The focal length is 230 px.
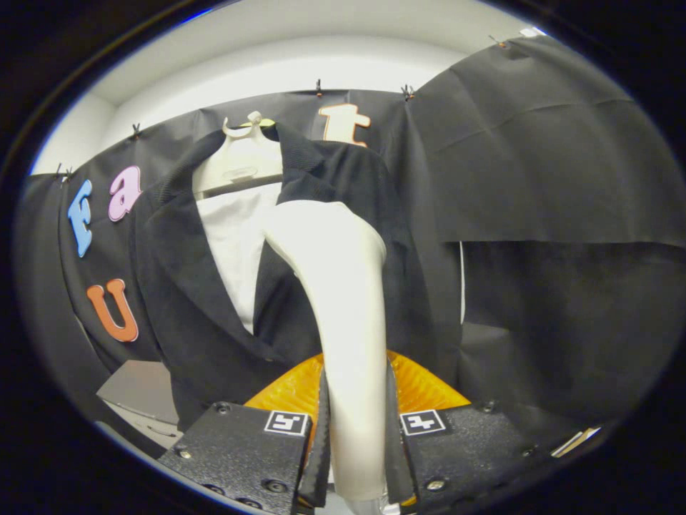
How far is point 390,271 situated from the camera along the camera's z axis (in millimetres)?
272

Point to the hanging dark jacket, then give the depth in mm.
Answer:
(196,300), 206 mm

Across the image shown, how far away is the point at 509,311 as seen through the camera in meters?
0.619

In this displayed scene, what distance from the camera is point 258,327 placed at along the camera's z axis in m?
0.236

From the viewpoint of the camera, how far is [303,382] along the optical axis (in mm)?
99

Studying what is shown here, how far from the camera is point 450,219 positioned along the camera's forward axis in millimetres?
735

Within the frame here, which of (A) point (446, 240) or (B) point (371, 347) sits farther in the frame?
(A) point (446, 240)

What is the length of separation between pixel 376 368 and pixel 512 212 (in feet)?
1.990

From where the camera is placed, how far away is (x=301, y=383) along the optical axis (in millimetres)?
98

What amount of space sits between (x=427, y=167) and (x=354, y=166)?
26.25 inches

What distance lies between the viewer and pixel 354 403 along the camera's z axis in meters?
0.090

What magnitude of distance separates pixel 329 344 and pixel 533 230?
1.924ft

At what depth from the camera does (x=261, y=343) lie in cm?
22.2

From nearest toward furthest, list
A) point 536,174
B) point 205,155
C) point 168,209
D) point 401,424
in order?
point 401,424, point 168,209, point 205,155, point 536,174

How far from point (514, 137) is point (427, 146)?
0.411m

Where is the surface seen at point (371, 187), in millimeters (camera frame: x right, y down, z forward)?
(34, -101, 276)

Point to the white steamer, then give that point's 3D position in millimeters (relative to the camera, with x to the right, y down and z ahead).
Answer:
(343, 300), at (0, 25, 118)

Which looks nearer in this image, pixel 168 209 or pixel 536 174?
pixel 168 209

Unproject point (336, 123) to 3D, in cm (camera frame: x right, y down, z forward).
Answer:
(-3.6, -57.4, 72.0)
